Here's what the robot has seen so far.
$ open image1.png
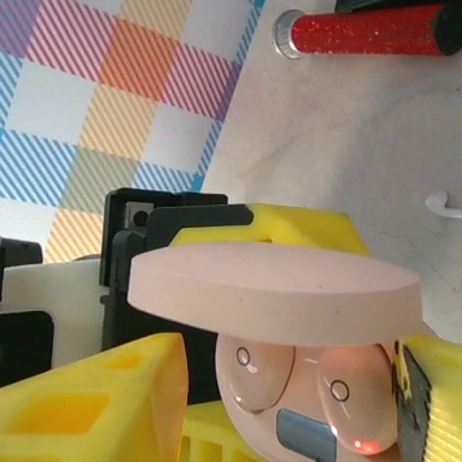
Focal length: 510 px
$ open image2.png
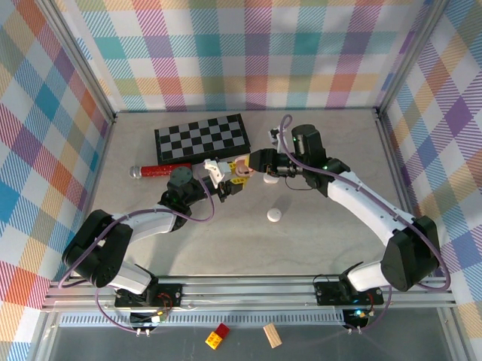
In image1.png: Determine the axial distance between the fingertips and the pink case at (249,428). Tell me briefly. 12mm or so.
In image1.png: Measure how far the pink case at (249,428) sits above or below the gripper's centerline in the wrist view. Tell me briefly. Move 35mm down.
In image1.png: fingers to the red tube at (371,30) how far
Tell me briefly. The fingertips are 371mm from the red tube at (371,30).
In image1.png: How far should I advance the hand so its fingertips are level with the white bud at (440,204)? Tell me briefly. About 255mm along the axis.
